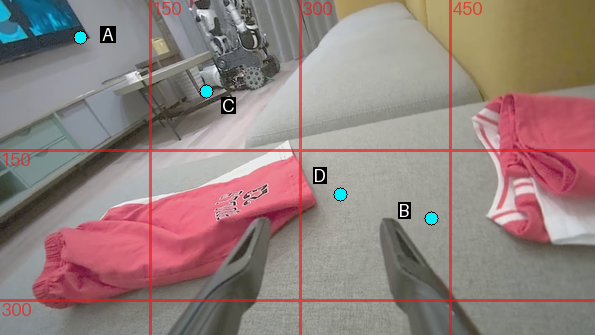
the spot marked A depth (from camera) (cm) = 255.0
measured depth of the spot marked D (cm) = 28.9
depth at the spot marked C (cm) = 357.7
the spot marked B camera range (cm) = 21.9
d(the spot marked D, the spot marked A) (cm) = 311.9
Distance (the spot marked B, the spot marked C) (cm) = 368.1
